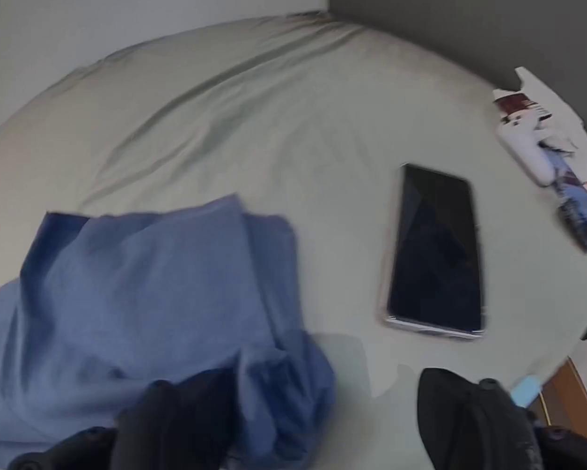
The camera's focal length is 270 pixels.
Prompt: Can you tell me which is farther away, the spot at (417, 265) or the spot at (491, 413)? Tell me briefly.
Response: Farther: the spot at (417, 265)

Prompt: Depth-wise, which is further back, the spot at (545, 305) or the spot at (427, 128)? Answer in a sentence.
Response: It would be the spot at (427, 128).

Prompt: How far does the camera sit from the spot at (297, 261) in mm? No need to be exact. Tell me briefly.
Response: Somewhere near 174 mm.

